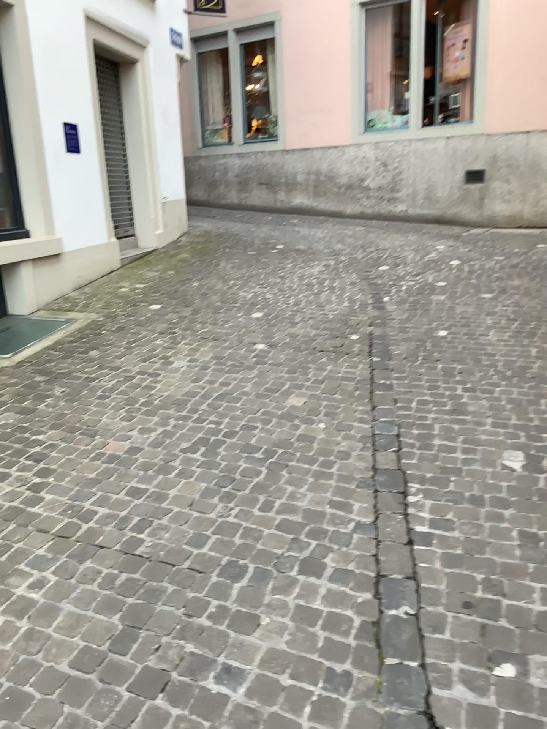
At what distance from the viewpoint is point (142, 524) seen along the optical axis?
8.00 feet

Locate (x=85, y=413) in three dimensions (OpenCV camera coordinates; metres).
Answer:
(-1.05, 0.32, 3.42)

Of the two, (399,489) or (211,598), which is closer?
(211,598)

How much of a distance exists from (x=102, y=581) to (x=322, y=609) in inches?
30.3

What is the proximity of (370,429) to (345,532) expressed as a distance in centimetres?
88

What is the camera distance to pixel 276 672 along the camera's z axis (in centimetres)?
178

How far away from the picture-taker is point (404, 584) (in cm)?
211

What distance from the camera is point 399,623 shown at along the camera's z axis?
1938 millimetres

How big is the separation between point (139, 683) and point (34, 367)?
2.80m

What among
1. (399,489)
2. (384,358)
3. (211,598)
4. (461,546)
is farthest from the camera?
(384,358)

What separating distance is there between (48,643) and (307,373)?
2391 mm

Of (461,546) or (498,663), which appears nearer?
(498,663)

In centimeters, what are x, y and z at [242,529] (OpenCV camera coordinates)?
(-12, 69, 241)

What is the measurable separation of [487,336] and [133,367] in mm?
2519

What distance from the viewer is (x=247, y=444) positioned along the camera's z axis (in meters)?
3.05

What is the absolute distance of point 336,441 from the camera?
121 inches

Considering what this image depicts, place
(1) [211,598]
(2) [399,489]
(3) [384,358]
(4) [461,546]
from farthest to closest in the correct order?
1. (3) [384,358]
2. (2) [399,489]
3. (4) [461,546]
4. (1) [211,598]

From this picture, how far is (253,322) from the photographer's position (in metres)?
4.98

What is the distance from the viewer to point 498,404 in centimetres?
338

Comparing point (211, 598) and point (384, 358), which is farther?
point (384, 358)

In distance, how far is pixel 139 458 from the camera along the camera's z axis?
2.93m

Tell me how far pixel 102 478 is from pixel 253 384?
49.5 inches

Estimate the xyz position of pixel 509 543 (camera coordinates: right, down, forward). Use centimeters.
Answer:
(88, 70, 225)
